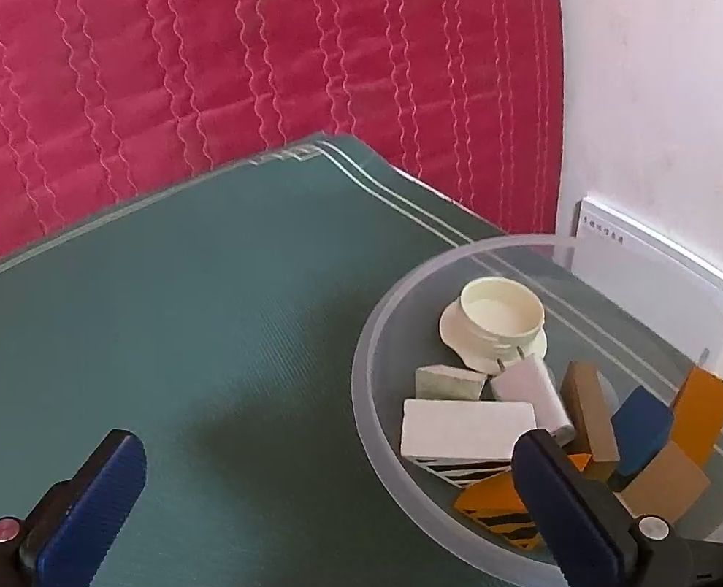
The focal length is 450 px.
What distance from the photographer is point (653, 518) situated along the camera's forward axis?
6.7cm

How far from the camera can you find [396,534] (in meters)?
0.173

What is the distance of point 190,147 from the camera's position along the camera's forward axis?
492 mm

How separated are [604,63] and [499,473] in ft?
2.587

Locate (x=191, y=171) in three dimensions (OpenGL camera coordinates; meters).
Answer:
(-0.204, 0.149, -0.506)

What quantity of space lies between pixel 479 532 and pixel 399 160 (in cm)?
55.3

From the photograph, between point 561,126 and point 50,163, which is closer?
point 50,163

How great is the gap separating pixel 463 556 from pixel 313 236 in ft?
0.910

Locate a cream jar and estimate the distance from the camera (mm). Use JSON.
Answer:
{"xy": [501, 312], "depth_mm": 240}

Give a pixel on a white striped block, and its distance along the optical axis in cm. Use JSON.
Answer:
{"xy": [464, 428], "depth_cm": 17.8}

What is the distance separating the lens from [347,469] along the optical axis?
201mm

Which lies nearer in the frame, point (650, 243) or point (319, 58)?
point (319, 58)

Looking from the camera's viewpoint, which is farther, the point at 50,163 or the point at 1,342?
the point at 50,163

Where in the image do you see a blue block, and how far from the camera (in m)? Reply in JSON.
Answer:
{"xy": [640, 421], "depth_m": 0.175}

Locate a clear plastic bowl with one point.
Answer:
[373,374]

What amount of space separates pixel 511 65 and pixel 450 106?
0.151 m

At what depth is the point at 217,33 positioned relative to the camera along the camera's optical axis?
1.438 feet

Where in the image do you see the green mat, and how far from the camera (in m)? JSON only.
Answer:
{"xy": [183, 337], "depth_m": 0.281}

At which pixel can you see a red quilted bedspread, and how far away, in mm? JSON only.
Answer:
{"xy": [110, 9], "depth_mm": 361}

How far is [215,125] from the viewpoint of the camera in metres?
0.494

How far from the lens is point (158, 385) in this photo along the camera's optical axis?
248 mm

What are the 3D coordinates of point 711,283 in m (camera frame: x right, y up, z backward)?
(0.619, 0.020, -0.618)

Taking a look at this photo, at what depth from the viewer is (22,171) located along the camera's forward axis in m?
0.394
